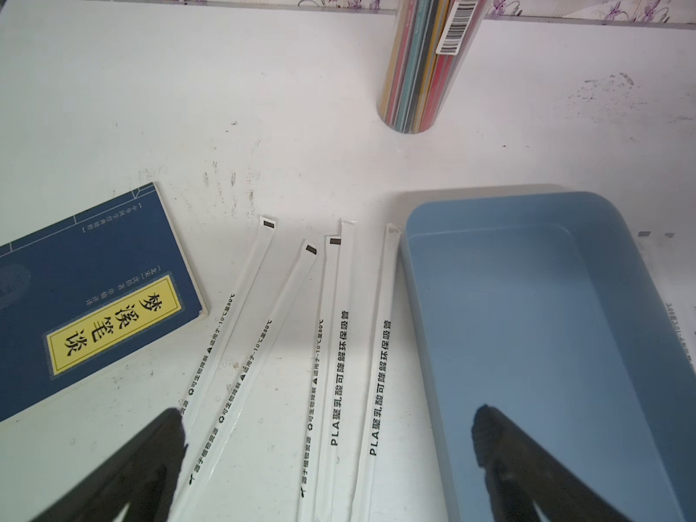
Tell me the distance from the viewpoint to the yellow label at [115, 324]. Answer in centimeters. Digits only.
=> 21.3
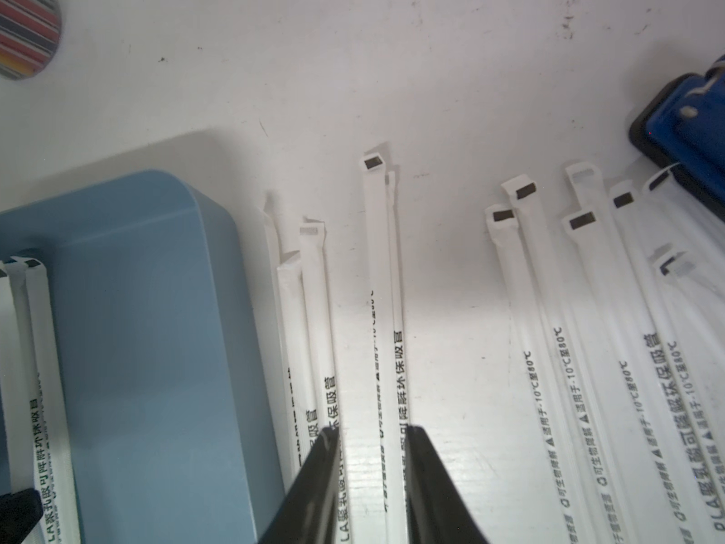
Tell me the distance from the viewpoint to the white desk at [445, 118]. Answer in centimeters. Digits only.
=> 16.2
